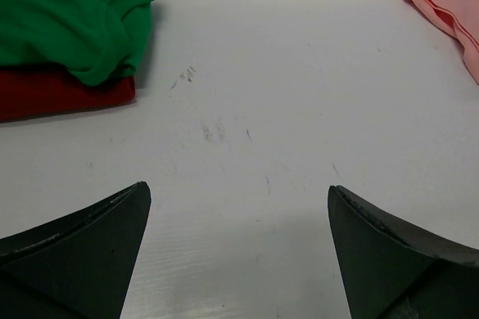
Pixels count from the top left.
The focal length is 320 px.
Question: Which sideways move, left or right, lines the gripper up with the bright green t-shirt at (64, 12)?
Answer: left

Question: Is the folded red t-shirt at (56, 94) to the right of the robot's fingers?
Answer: no

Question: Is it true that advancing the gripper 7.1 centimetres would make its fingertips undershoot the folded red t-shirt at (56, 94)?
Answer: yes

